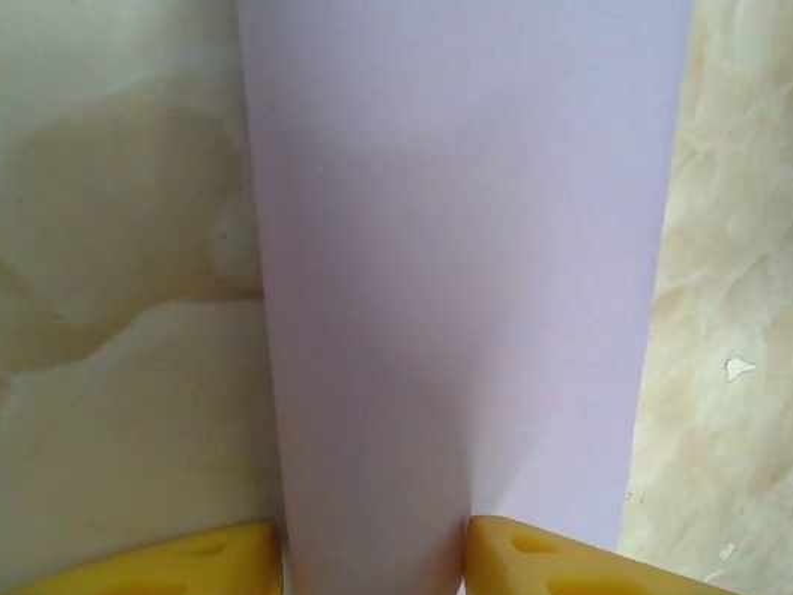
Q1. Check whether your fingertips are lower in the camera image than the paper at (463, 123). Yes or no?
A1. Yes.

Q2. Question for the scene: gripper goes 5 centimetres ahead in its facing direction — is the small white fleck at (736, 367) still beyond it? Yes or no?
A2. yes

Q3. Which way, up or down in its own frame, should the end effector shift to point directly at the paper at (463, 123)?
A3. It's up.

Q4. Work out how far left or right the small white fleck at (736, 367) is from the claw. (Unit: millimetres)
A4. 100 millimetres right, approximately.

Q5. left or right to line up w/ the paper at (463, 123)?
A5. I'd say right.

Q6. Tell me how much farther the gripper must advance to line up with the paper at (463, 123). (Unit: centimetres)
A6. Still 1.5 centimetres.

